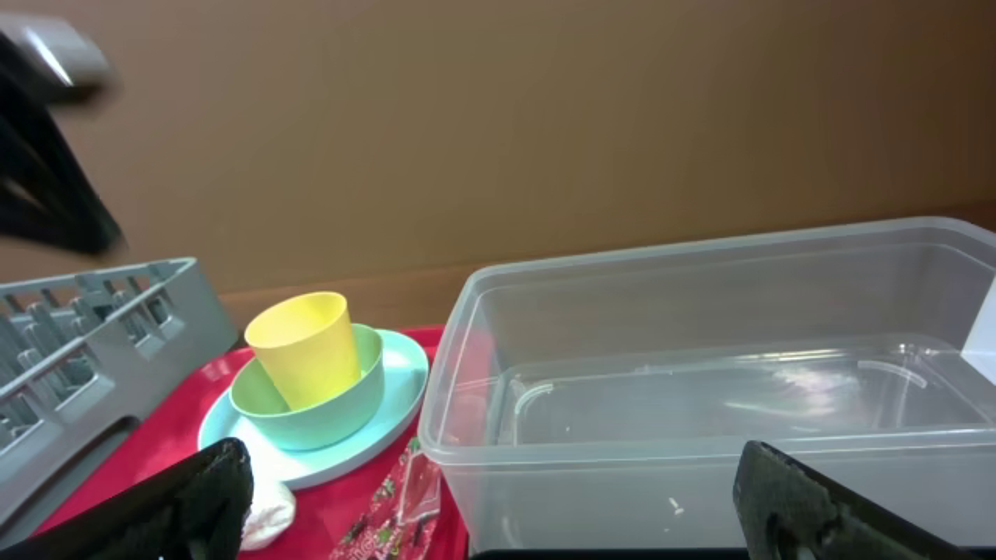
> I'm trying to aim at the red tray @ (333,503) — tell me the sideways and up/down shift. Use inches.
left 4.0, down 7.4
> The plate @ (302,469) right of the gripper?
no
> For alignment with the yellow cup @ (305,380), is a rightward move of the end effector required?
no
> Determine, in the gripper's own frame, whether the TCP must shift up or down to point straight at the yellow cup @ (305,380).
down
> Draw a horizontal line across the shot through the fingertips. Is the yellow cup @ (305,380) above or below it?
above
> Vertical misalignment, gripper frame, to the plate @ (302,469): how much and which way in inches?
down 7.6
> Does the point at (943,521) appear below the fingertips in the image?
yes
